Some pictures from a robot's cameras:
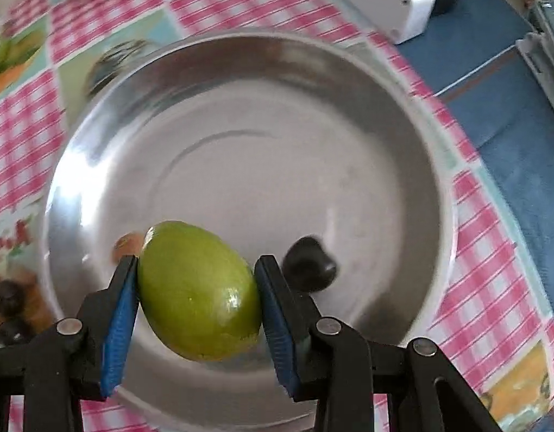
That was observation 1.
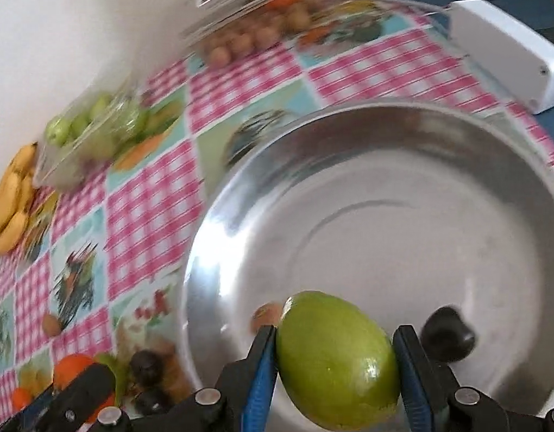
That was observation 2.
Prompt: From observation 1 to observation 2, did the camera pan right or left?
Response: left

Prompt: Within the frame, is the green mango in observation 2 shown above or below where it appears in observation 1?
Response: below

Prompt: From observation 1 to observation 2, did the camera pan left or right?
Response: left

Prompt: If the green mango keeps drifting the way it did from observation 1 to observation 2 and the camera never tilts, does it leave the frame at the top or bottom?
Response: bottom

